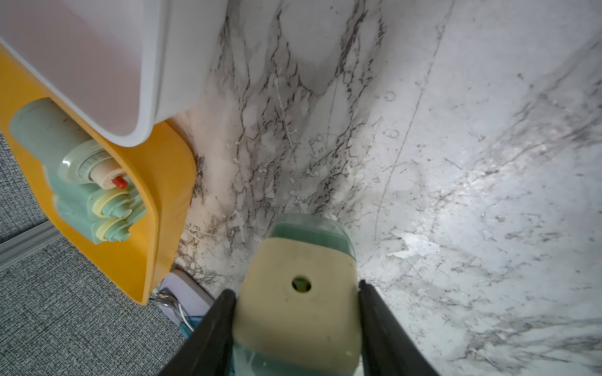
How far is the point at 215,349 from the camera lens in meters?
0.07

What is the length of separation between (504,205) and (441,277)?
73mm

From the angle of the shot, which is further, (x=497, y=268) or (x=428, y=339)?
(x=428, y=339)

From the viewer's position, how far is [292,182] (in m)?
0.20

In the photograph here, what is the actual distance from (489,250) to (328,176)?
122 millimetres

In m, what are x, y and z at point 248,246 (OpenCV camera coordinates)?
(-0.059, 0.079, 0.277)

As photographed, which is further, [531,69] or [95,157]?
[95,157]

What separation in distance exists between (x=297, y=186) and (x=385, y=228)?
82mm

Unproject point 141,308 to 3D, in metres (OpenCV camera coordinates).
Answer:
(-0.441, 0.342, 0.612)

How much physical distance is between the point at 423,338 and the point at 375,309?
7.74 inches

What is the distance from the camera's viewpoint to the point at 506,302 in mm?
157

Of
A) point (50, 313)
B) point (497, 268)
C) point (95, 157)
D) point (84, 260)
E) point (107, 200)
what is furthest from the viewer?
point (84, 260)

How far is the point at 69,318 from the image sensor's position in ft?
1.74

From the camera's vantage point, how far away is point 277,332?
7.1cm

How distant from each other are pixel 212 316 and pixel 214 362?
0.042ft

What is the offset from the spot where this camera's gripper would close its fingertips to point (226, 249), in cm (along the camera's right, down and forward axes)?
(-9.8, 4.1, 21.1)

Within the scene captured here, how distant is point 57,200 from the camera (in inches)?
9.62

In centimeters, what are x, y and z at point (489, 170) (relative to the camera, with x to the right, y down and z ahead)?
(11.8, -0.7, 12.6)

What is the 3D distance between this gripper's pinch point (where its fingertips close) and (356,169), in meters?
0.10

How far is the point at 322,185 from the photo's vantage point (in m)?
0.18

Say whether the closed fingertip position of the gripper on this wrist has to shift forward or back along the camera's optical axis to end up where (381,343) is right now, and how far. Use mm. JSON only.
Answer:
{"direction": "back", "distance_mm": 31}

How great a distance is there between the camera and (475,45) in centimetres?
10.6

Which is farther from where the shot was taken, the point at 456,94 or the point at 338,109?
the point at 338,109

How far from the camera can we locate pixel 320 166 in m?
0.18

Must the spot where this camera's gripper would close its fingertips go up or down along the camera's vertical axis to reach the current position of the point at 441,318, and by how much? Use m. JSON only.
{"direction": "down", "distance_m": 0.063}

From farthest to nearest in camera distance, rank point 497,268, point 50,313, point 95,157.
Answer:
point 50,313, point 95,157, point 497,268

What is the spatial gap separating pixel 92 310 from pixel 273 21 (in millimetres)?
787
